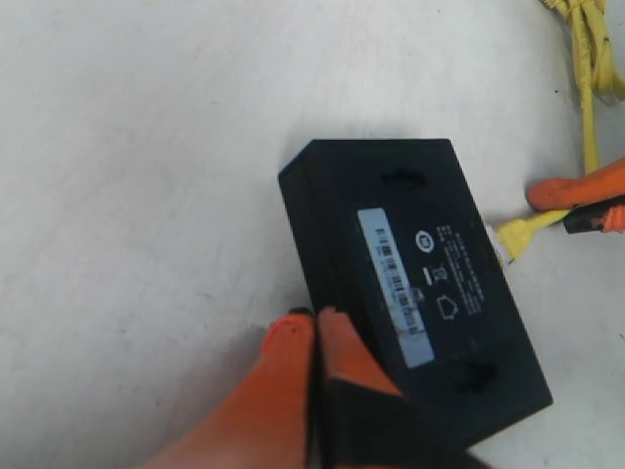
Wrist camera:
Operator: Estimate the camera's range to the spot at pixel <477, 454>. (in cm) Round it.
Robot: 14
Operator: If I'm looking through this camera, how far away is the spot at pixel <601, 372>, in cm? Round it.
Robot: 18
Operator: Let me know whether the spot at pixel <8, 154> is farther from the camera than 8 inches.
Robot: no
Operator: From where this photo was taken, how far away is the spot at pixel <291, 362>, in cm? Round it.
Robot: 9
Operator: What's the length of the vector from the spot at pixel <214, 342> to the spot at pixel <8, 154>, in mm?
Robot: 59
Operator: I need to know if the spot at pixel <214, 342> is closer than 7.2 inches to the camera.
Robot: yes
